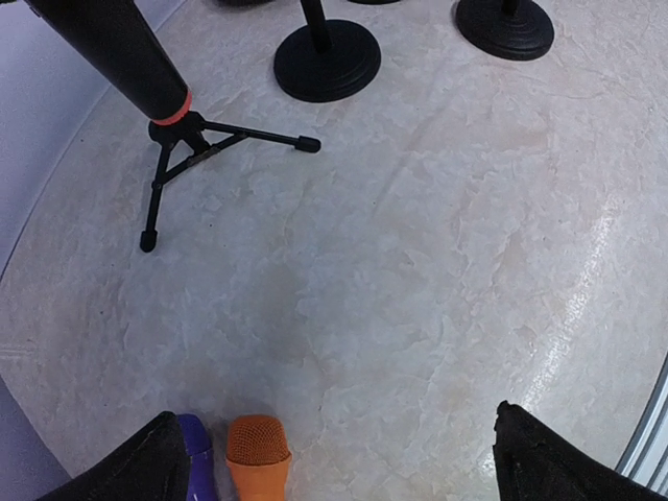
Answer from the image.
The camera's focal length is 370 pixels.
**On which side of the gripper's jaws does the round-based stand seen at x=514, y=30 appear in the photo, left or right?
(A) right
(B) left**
(A) right

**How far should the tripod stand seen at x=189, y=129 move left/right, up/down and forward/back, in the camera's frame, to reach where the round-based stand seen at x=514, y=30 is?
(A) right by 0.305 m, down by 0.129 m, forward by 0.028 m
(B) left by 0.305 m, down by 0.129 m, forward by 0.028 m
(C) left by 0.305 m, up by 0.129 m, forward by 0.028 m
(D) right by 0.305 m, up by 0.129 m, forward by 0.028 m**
(D) right by 0.305 m, up by 0.129 m, forward by 0.028 m

